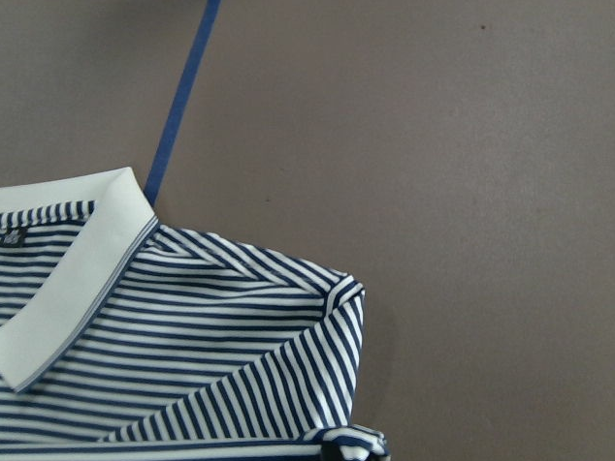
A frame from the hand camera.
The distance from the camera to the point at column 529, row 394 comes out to 8in.
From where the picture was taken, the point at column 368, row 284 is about 9in away.
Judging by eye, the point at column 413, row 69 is 11in from the camera.
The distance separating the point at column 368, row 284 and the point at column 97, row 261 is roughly 6in.
